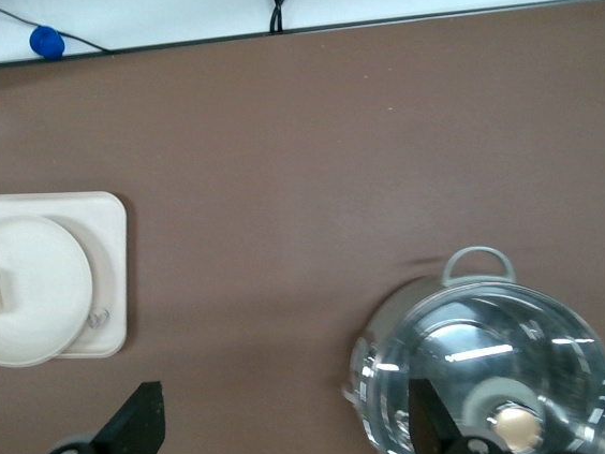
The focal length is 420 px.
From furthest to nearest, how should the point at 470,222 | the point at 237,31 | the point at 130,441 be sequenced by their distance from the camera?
the point at 237,31 > the point at 470,222 > the point at 130,441

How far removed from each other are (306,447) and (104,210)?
1.373ft

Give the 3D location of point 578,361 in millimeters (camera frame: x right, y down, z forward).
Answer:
(285, 138, 413)

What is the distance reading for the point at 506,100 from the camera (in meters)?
0.547

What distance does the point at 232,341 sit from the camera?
0.555 meters

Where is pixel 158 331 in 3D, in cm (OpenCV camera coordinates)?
(-19.5, 14.1, 56.4)

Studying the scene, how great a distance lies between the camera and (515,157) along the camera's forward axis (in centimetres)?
54.1

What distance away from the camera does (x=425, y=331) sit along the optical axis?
0.504 metres

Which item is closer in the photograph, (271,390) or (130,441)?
(130,441)

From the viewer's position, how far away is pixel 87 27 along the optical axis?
60.4 centimetres

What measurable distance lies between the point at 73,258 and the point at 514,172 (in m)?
0.605

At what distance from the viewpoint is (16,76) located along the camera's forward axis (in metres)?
0.606

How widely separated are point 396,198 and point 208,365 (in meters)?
0.336

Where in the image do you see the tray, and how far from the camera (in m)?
(113, 245), 0.572 m

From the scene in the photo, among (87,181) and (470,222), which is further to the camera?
(87,181)

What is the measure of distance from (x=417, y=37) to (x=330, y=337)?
0.422m

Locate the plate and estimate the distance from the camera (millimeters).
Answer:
[52,299], 570 millimeters

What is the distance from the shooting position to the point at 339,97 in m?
0.566

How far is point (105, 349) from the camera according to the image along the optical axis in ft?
1.840
